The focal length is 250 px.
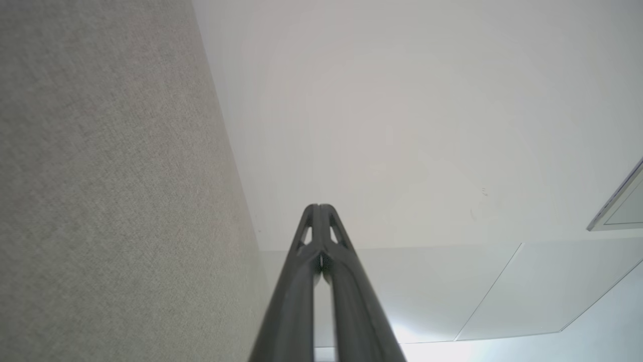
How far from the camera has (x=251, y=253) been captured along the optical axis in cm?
45.1

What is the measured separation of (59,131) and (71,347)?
0.123 metres

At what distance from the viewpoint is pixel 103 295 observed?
0.152m

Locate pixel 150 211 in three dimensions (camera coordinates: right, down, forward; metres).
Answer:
(-0.136, 0.032, 0.196)

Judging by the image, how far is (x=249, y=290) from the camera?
424mm

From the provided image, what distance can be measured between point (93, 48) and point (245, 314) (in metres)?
0.401

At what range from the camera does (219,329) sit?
0.299 meters

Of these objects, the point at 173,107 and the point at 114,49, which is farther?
the point at 173,107

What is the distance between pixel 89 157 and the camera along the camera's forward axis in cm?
14.6

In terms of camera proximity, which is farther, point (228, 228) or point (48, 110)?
point (228, 228)

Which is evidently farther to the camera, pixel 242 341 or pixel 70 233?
pixel 242 341

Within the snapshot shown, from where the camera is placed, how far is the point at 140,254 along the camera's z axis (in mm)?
183

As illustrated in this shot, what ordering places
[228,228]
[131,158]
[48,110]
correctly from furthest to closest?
1. [228,228]
2. [131,158]
3. [48,110]

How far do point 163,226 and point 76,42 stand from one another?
0.142m

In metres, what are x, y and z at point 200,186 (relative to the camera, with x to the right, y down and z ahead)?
(-0.132, 0.015, 0.272)

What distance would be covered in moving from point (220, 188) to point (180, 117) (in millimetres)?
114

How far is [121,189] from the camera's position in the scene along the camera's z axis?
0.554 feet

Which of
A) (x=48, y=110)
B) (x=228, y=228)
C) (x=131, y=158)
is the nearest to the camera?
(x=48, y=110)

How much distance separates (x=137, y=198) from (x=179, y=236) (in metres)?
0.062

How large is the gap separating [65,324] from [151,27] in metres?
0.228

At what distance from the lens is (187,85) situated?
263 mm

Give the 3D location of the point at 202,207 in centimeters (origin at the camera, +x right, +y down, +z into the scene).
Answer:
(-13.1, 3.9, 27.6)

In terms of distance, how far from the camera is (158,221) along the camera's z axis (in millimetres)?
203
